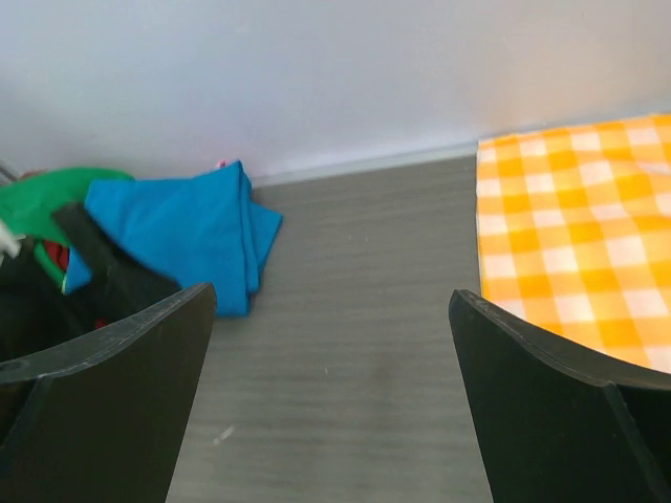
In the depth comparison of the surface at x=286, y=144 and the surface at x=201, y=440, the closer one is the surface at x=201, y=440.
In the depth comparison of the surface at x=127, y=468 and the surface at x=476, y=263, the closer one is the surface at x=127, y=468.
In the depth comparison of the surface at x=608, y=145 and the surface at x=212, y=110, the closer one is the surface at x=608, y=145.
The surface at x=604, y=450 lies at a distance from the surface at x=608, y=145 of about 456 mm.
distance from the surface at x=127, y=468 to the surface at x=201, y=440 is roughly 329 mm
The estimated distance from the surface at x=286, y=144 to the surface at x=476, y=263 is 292 mm.
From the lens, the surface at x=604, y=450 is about 65 mm away.
